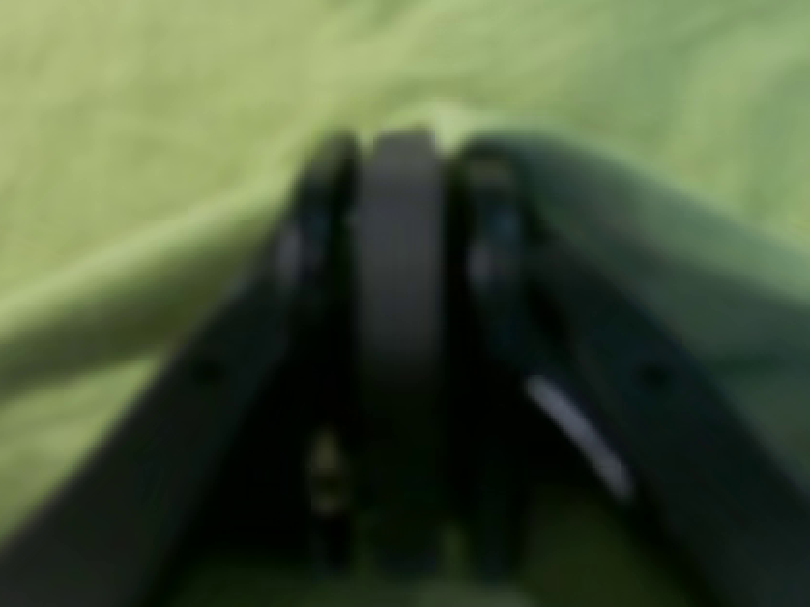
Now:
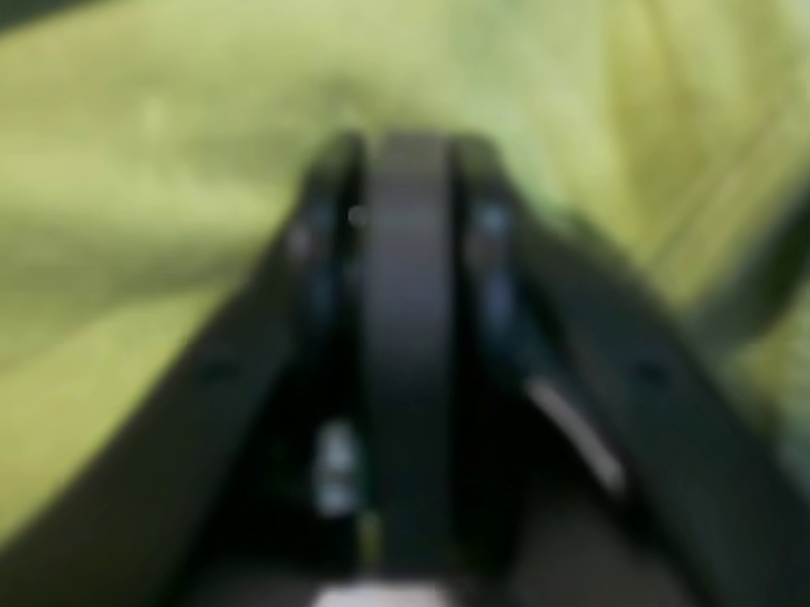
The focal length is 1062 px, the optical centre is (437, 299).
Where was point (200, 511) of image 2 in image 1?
on the gripper
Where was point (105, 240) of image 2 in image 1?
out of view
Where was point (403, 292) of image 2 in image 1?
moved
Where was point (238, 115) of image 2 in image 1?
out of view
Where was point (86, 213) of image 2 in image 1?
out of view
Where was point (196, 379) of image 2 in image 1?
on the gripper
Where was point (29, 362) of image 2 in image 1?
out of view
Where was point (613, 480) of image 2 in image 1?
on the gripper
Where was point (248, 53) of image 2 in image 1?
out of view
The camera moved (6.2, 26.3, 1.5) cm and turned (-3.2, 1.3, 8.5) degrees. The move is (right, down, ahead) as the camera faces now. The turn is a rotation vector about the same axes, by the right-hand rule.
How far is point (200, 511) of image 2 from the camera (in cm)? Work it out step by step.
Match in image 1: it moves with the camera, so can't triangulate
Depth ≈ 7.0 cm
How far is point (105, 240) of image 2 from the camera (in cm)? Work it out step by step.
Match in image 1: out of view, so can't triangulate
Depth ≈ 14.1 cm
